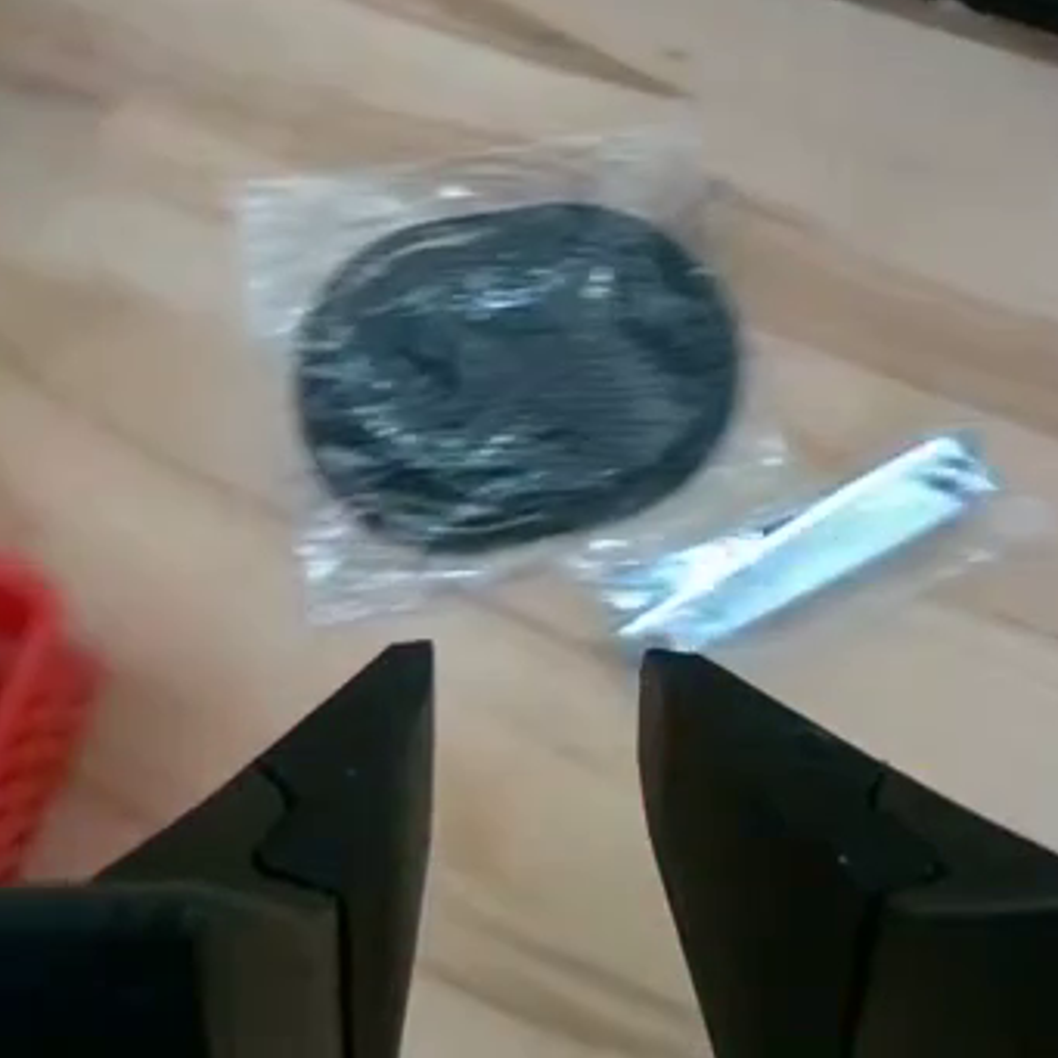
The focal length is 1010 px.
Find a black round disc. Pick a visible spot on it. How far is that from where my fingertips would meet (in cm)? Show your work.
Where the fingertips would meet: pixel (538, 677), depth ≈ 10.9 cm
Black round disc: pixel (519, 333), depth ≈ 22.1 cm
Ahead = object depth − fingertip depth = 22.1 − 10.9 = 11.2 cm
Right of the fingertips ≈ 0.7 cm
Down from the fingertips ≈ -5.6 cm
Straight-line distance = √(ahead² + right² + down²) = √(11.2² + 0.7² + (-5.6)²) = 12.5 cm
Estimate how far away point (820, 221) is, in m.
0.231
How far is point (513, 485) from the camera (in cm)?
21.3
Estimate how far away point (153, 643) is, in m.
0.218
